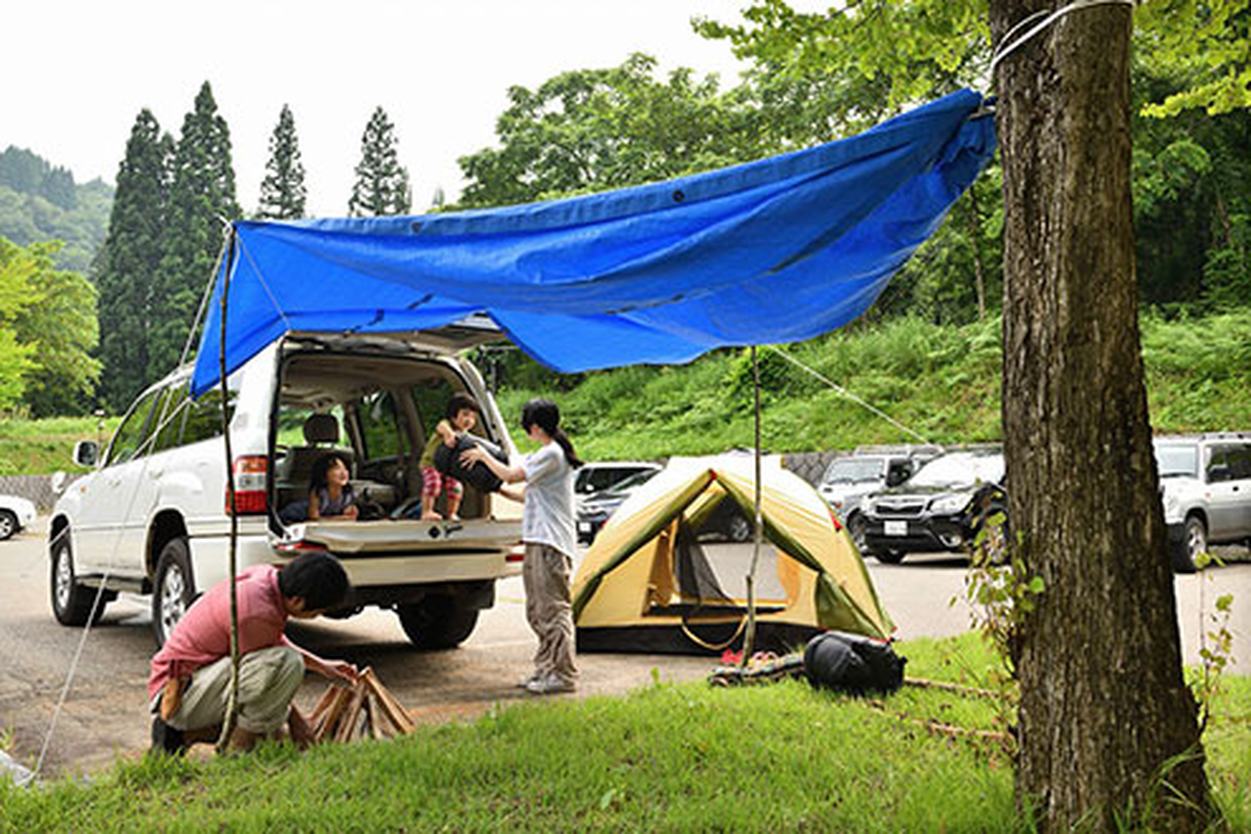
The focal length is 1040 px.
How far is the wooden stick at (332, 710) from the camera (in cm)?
472.7
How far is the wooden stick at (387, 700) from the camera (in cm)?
480.5
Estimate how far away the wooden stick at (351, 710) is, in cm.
471.1
